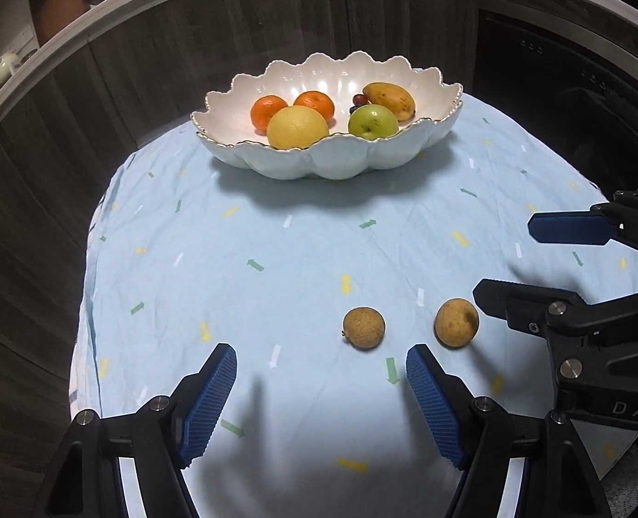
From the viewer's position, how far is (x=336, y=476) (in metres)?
0.108

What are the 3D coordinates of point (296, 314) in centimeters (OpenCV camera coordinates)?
(-1.4, 3.4, 16.9)

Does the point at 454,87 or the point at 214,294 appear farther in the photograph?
the point at 454,87

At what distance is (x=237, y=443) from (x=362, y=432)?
0.219 feet

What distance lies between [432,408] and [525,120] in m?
0.816

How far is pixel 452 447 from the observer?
6.0 centimetres

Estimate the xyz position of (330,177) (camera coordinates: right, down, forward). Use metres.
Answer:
(0.008, -0.063, 0.212)

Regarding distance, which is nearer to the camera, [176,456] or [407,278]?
[176,456]

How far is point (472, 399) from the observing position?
71 mm

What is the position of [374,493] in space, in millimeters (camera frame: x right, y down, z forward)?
(27, 113, 99)

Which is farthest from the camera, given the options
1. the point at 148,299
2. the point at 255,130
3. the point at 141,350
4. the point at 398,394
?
the point at 255,130

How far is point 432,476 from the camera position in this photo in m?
0.100

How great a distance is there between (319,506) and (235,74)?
0.724 m

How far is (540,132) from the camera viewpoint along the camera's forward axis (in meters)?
0.511

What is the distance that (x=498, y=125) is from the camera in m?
0.281

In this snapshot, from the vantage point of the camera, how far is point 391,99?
0.268 metres

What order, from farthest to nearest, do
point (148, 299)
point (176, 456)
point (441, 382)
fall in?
point (148, 299), point (441, 382), point (176, 456)

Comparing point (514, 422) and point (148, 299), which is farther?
point (148, 299)

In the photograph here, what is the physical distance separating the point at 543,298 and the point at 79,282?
1.014 metres

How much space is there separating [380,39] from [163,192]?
2.120 feet

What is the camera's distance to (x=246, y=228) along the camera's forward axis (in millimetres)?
221

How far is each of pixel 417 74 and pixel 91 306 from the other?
0.431 meters

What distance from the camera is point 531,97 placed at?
1.586 ft
